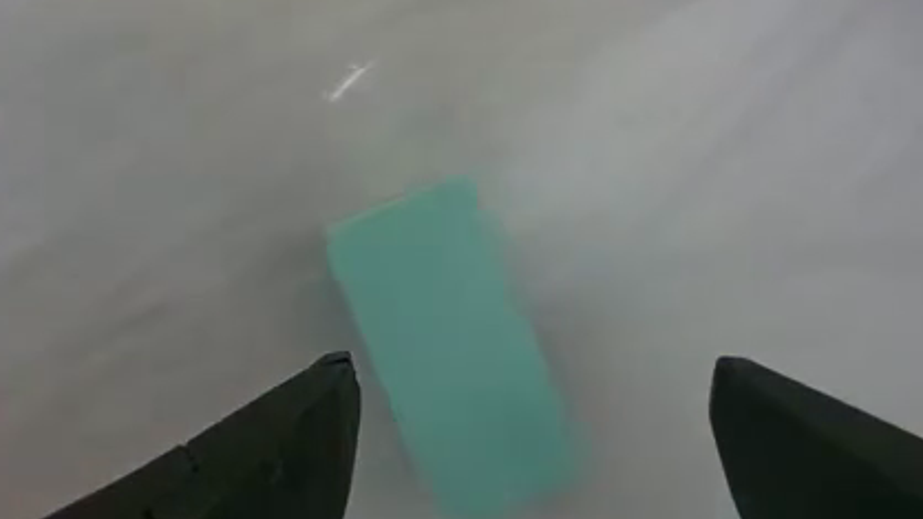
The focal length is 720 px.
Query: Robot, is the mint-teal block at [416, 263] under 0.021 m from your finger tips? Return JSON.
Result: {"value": false}
